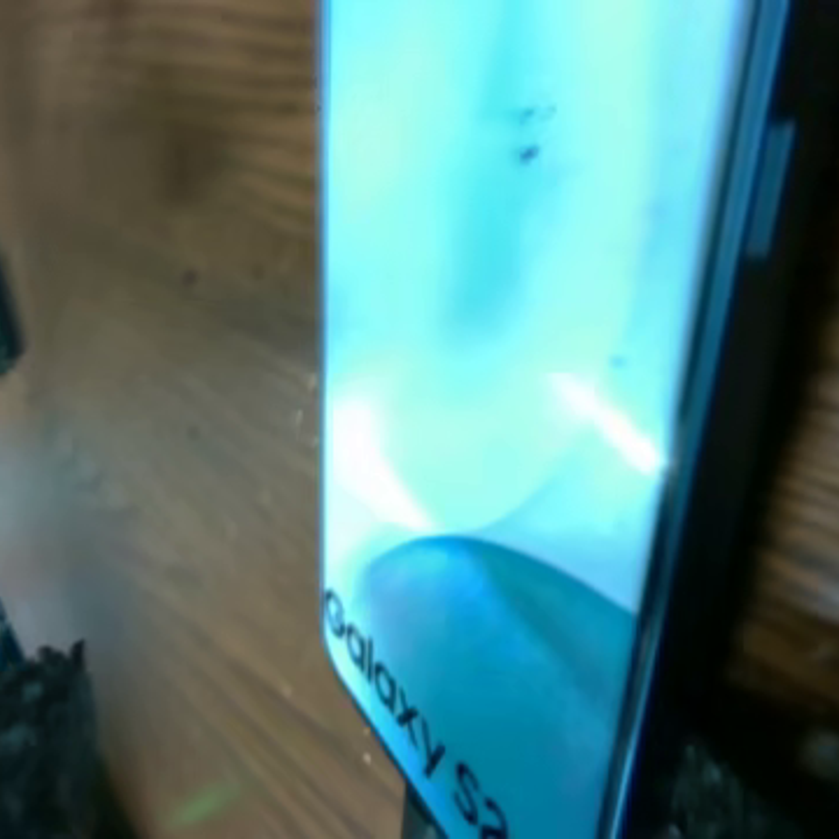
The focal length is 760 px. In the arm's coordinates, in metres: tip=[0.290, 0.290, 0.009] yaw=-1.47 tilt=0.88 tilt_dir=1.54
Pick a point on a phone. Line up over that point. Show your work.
Phone: pixel (574, 140)
Going straight down, the gripper lands at: (448, 647)
Offset right in the image ≈ 0.012 m
Offset up in the image ≈ 0.065 m
Image right, in the arm's axes = (cos(yaw), sin(yaw)) = (cos(-1.47), sin(-1.47)) = (0.101, -0.995)
Image up, in the arm's axes = (-sin(yaw), cos(yaw)) = (0.995, 0.101)
Move = offset right * image right + offset up * image up = 0.012 * (0.101, -0.995) + 0.065 * (0.995, 0.101) = (0.066, -0.005) m
Target = tip + move = (0.290, 0.290) + (0.066, -0.005) = (0.356, 0.285) m
Distance to move = sqrt(0.066^2 + (-0.005)^2) = 0.066 m
Lined up before moving (within 0.02 m)? 0.066 >= 0.02, so no
